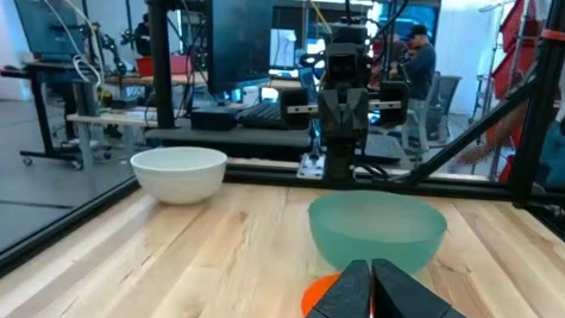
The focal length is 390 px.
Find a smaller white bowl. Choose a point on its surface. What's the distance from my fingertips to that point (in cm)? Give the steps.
Where the fingertips would meet: pixel (372, 278), depth ≈ 11.0 cm
Smaller white bowl: pixel (179, 172), depth ≈ 58.1 cm
Forward = object depth − fingertip depth = 58.1 − 11.0 = 47.1 cm
Right of the fingertips ≈ -24.8 cm
Down from the fingertips ≈ -7.8 cm
Distance = √(forward² + right² + down²) = √(47.1² + (-24.8)² + (-7.8)²) = 53.8 cm
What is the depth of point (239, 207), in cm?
64.5
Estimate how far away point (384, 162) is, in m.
1.196
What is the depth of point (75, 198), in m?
3.067
